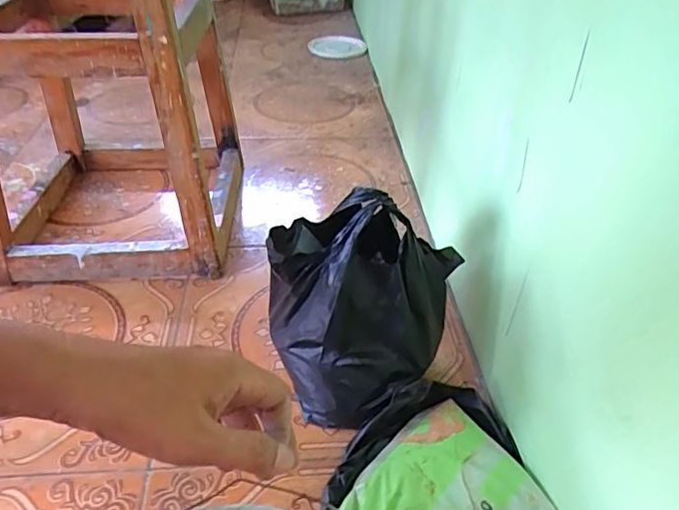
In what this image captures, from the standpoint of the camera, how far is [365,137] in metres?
1.267

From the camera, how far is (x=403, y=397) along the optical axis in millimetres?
626

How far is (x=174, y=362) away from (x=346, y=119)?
111.8 cm

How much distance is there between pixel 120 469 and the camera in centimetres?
61.9

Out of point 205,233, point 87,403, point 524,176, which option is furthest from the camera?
point 205,233

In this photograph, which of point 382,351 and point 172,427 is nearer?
point 172,427

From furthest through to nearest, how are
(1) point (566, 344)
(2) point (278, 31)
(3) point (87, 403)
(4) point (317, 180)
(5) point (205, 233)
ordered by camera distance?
(2) point (278, 31), (4) point (317, 180), (5) point (205, 233), (1) point (566, 344), (3) point (87, 403)

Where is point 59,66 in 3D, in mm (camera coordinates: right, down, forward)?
(-340, -229, 686)

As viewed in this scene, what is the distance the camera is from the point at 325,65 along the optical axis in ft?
5.409

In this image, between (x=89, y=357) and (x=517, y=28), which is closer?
(x=89, y=357)

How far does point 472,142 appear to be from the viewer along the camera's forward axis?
2.726 ft

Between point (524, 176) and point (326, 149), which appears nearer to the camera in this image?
point (524, 176)

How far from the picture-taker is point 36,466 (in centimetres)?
62.0

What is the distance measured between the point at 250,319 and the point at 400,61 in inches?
29.42

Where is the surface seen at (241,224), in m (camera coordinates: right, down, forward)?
(-0.180, -0.057, 1.034)

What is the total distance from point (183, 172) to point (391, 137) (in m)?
0.609

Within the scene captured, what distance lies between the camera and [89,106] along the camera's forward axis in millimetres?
1315

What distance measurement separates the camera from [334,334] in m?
0.624

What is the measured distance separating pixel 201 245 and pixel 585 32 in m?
0.567

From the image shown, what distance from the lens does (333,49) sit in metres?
1.669

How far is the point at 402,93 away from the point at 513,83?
60.6 cm

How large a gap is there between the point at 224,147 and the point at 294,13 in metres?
0.992

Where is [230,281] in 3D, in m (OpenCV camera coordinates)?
(-0.169, 0.042, 0.871)
